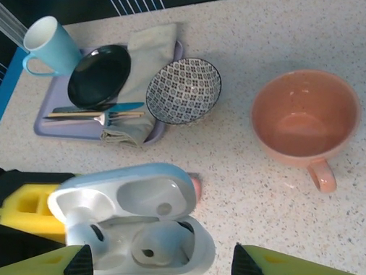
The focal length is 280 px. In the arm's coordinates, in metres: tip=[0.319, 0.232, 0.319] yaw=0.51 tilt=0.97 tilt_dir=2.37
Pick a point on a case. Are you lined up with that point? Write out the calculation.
Case: pixel (142, 195)
Where the gripper would land, going straight down: (186, 265)
Offset right in the image: about -0.009 m
Offset up in the image: about 0.025 m
Image right, in the arm's axes = (cos(yaw), sin(yaw)) = (cos(0.51), sin(0.51)) = (0.873, 0.488)
Image up, in the arm's axes = (-sin(yaw), cos(yaw)) = (-0.488, 0.873)
Move = offset right * image right + offset up * image up = -0.009 * (0.873, 0.488) + 0.025 * (-0.488, 0.873) = (-0.020, 0.017) m
Goal = tip + move = (0.319, 0.232) + (-0.020, 0.017) = (0.299, 0.249) m
Distance to move = sqrt((-0.020)^2 + 0.017^2) = 0.026 m
Lined up (within 0.02 m)? 0.026 >= 0.02, so no
